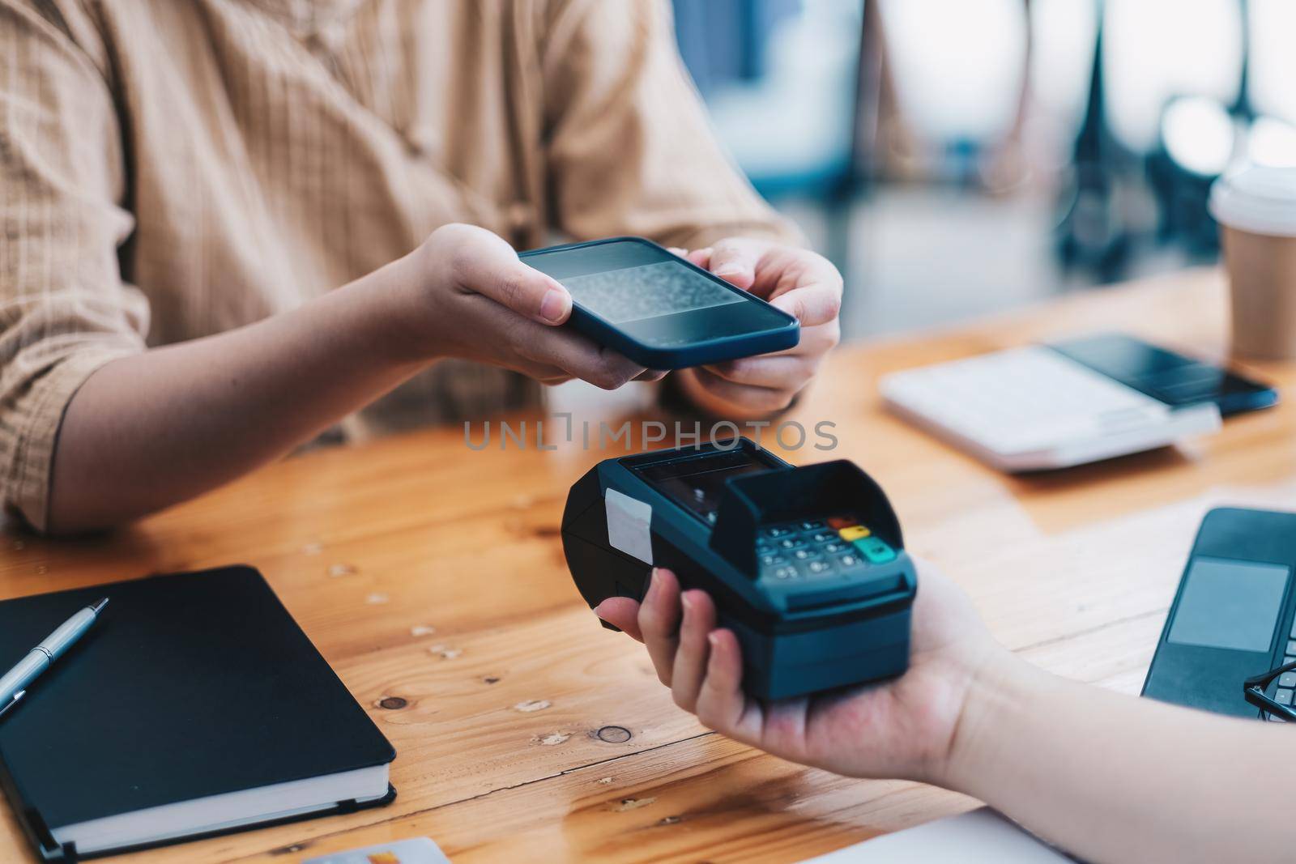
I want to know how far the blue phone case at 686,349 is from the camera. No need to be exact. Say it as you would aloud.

Eighty-three centimetres

